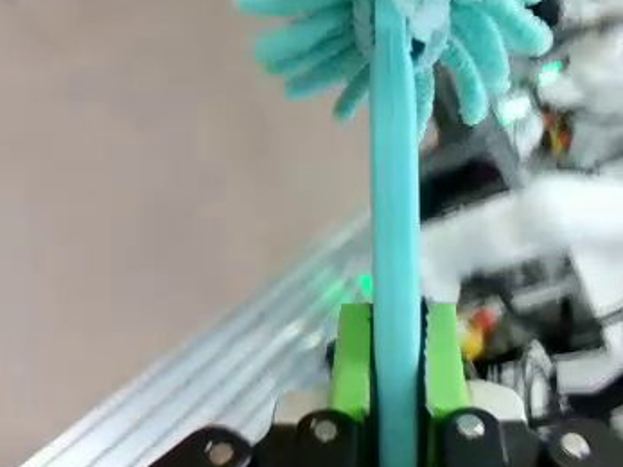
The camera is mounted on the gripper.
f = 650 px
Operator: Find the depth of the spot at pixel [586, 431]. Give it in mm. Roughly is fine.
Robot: 97 mm
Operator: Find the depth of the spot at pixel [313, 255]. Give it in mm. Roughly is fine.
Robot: 1033 mm
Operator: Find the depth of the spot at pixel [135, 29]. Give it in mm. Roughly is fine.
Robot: 673 mm
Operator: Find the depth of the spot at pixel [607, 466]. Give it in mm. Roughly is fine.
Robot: 89 mm
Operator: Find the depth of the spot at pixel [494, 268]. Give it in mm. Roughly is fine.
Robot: 1054 mm
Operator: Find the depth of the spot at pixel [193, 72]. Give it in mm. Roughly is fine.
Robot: 728 mm
